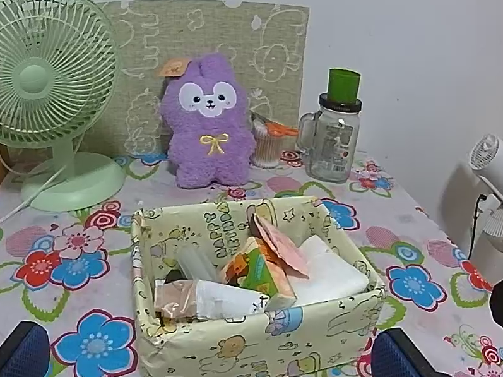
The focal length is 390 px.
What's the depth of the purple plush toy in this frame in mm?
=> ~587 millimeters
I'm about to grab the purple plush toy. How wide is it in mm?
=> ~125 millimeters
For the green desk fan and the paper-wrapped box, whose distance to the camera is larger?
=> The green desk fan
